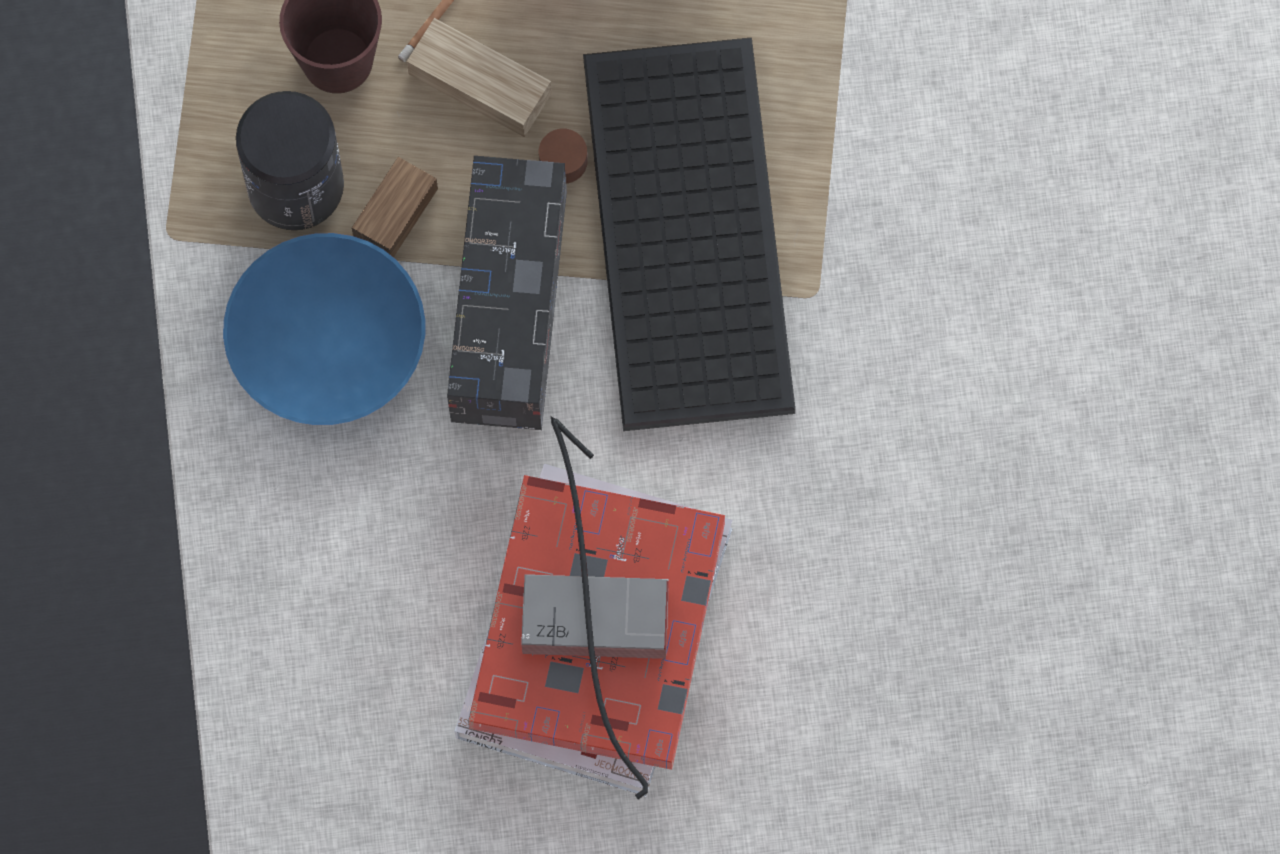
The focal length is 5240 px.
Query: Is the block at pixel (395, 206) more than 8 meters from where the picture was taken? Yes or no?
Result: No
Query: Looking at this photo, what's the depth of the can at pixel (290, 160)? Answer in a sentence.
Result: It's roughly 3.88 meters from the lens.
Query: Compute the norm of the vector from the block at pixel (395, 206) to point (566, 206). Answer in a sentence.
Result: It comes to 0.13 meters.
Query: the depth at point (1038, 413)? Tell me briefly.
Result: Approximately 3.93 meters.
